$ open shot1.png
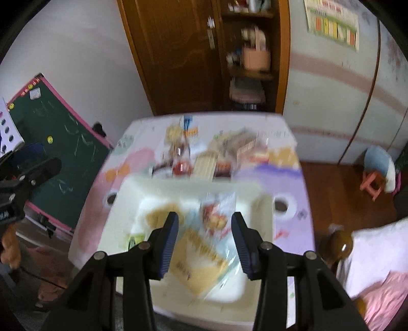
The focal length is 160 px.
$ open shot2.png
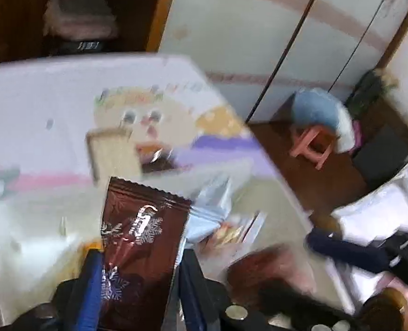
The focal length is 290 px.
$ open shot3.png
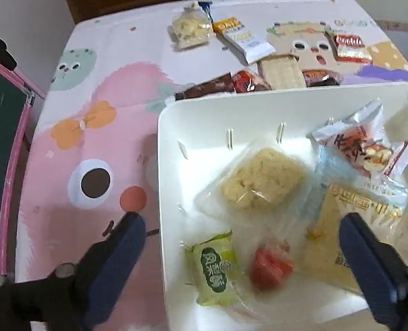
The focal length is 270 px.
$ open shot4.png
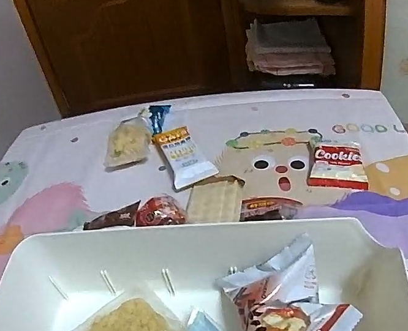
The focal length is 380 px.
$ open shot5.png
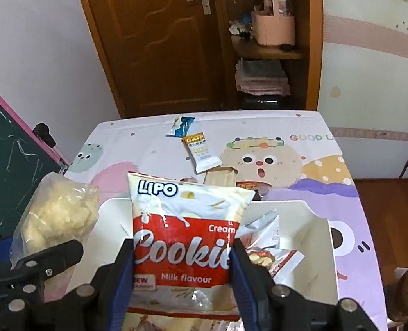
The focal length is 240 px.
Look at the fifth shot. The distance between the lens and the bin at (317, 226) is 11.2 inches.
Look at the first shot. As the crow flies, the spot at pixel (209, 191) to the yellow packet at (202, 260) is 5.4 inches.
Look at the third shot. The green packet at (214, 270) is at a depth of 9.5 inches.
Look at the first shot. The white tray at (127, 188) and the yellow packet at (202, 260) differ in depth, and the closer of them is the yellow packet.
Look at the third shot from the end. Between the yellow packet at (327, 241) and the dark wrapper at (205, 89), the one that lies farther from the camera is the dark wrapper.
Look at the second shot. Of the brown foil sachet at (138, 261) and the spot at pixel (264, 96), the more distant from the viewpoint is the spot at pixel (264, 96).
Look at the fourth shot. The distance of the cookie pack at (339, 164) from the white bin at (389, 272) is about 7.9 inches.
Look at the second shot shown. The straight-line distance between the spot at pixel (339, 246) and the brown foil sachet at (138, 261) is 4.8 inches.
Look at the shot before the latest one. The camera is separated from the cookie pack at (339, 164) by 16.7 inches.
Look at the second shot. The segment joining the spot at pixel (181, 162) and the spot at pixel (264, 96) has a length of 52.4 inches.
